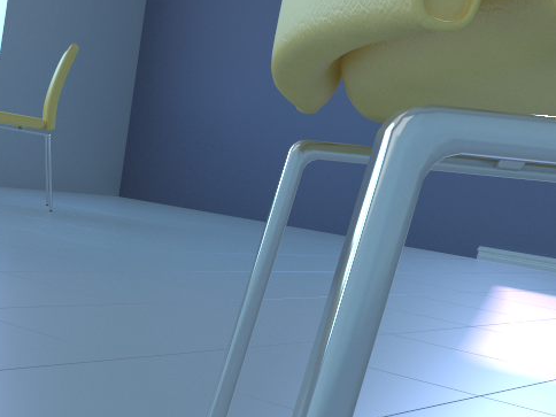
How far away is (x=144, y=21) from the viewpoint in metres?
6.34

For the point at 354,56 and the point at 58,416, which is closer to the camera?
the point at 354,56

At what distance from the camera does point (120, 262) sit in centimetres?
272

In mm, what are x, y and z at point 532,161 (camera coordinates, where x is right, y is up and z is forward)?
(55, 10, 216)

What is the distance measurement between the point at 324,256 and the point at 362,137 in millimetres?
1616

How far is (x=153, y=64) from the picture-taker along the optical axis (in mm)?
6269

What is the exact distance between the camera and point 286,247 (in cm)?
399

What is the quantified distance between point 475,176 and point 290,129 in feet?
3.86

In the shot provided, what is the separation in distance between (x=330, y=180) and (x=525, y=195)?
113 centimetres

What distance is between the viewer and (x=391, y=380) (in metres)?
1.56

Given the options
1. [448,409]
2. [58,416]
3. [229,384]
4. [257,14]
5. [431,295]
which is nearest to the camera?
[229,384]

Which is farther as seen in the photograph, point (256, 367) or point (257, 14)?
point (257, 14)

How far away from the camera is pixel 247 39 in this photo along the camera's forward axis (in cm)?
581

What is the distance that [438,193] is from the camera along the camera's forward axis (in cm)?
497

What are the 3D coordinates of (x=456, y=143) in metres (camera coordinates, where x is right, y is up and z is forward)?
(0.04, 0.01, 0.21)

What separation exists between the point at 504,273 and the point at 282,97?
1992 millimetres

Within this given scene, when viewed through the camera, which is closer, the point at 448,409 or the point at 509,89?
the point at 509,89

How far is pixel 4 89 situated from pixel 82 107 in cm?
55

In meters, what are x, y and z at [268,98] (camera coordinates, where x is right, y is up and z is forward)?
(-0.05, 0.62, 5.69)

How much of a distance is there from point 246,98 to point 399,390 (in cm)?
440

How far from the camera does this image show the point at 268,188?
18.5 ft

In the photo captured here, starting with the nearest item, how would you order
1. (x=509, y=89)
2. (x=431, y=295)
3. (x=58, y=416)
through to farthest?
(x=509, y=89), (x=58, y=416), (x=431, y=295)

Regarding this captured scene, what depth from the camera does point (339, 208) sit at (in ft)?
17.5
